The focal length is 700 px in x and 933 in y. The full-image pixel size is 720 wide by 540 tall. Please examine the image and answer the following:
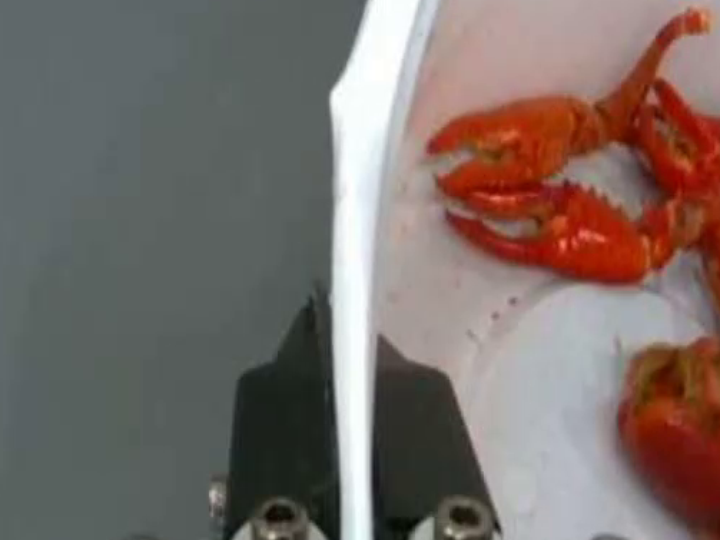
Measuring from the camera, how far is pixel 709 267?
0.206 m

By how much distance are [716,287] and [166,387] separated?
0.497ft

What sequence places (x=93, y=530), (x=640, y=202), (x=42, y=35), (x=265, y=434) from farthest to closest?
(x=640, y=202) → (x=42, y=35) → (x=93, y=530) → (x=265, y=434)

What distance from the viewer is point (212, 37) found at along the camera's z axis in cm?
20.0

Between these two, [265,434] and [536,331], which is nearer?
[265,434]

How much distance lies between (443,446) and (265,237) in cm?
9.3

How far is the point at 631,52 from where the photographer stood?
0.198 m

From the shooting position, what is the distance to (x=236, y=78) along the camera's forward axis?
19.9 cm

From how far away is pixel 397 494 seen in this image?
0.097 meters

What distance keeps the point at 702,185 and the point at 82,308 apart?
16.8 centimetres

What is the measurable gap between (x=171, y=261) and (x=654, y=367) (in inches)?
5.05

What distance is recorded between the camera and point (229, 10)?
0.205 meters

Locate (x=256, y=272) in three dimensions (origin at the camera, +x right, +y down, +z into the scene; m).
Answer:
(-0.028, 0.001, 0.183)

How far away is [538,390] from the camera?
0.616ft

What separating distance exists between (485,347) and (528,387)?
1.4 cm

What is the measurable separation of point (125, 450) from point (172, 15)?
3.75 inches

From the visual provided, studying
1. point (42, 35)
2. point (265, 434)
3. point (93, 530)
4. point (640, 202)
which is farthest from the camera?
point (640, 202)

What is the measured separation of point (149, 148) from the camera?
18.3cm

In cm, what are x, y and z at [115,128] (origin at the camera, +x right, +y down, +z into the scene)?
(-6.5, -2.8, 18.2)

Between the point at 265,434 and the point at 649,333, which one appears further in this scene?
the point at 649,333

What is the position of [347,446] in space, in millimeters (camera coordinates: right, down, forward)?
(-2, 19, 96)

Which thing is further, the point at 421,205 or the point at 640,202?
the point at 640,202

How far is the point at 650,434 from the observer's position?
0.184 m
